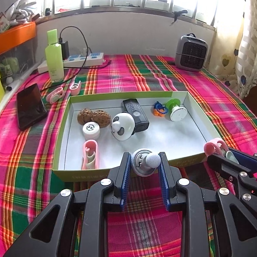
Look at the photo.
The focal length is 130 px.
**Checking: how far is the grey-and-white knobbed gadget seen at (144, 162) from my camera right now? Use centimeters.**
The grey-and-white knobbed gadget seen at (144, 162) sits about 11 cm away.

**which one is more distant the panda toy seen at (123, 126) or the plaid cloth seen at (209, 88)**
Probably the plaid cloth.

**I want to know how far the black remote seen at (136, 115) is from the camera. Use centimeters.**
It's about 22 cm away.

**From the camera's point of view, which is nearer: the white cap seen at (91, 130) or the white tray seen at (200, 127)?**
The nearer one is the white cap.

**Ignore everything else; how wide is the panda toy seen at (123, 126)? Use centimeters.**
It's about 4 cm across.

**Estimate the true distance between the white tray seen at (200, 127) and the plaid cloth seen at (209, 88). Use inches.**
approx 9 in

